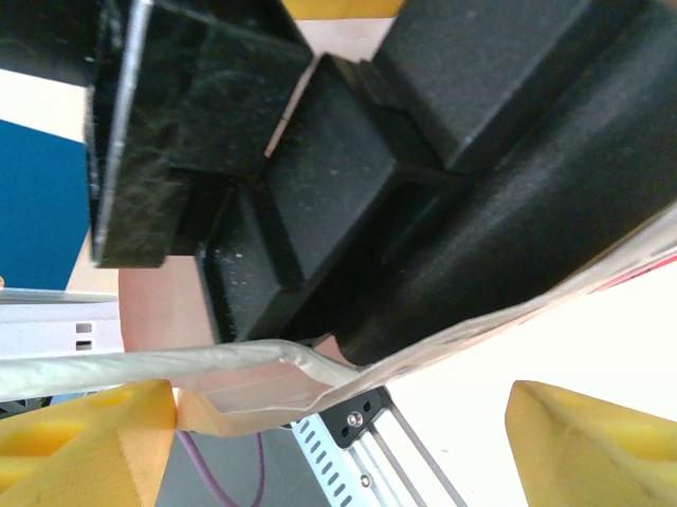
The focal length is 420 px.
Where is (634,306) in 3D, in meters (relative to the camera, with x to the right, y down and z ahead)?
(0.175, 0.031, 0.242)

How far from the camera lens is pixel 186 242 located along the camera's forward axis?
7.1cm

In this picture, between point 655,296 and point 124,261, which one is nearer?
point 124,261

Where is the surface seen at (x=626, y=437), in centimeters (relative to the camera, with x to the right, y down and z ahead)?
(5.0, 3.2, 7.1)

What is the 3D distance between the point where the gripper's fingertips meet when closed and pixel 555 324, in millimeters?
226

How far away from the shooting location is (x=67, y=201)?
19.72 inches

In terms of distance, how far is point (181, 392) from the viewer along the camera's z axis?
0.091 metres

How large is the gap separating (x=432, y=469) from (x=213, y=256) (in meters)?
0.309

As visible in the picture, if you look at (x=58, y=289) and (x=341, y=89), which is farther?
(x=58, y=289)

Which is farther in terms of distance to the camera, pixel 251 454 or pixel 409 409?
pixel 251 454

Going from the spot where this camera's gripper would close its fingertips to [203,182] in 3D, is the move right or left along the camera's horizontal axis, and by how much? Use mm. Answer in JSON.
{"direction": "left", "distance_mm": 20}

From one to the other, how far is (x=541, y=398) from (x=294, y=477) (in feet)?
1.289

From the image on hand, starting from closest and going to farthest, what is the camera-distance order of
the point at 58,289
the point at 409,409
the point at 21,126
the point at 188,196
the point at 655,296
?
the point at 188,196 → the point at 655,296 → the point at 409,409 → the point at 21,126 → the point at 58,289

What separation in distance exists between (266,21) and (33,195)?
54.7cm

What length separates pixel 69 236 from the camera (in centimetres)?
52.5

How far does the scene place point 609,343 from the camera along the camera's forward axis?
0.248 metres

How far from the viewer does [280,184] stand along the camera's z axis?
56 millimetres

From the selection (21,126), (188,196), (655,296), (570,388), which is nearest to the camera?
(188,196)

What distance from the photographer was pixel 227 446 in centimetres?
46.7

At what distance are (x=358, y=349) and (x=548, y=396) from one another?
42mm

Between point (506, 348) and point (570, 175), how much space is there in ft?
0.895

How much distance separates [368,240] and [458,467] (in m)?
0.302

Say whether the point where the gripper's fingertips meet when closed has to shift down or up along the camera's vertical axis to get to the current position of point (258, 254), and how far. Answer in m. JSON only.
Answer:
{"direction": "up", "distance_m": 0.034}

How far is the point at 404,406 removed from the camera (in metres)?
0.339

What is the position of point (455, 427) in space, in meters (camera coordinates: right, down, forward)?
(0.088, 0.129, 0.307)

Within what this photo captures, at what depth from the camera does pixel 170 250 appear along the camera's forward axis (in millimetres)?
71

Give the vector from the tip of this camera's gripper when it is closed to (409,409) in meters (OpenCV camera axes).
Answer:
(0.058, 0.092, 0.240)
